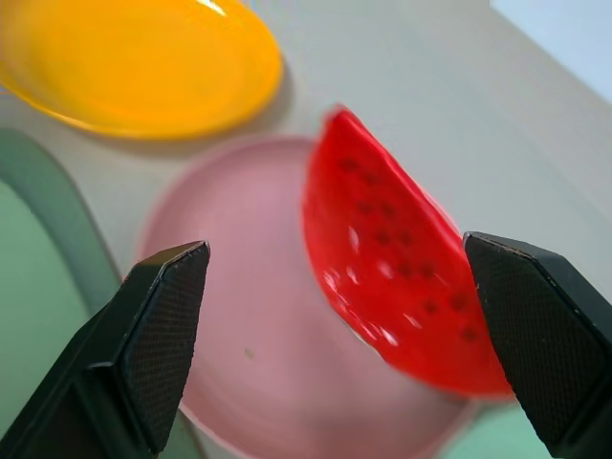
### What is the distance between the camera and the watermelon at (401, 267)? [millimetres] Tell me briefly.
It's 196 millimeters away.

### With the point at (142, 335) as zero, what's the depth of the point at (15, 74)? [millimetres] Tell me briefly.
The gap is 175 millimeters.

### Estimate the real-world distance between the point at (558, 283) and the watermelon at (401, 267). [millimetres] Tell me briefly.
Approximately 128 millimeters.

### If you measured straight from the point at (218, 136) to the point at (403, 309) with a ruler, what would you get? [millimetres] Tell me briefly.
The distance is about 163 millimeters.

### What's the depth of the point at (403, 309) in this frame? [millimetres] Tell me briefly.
It's 198 millimeters away.

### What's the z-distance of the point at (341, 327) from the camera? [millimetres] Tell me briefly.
That's 206 millimeters.

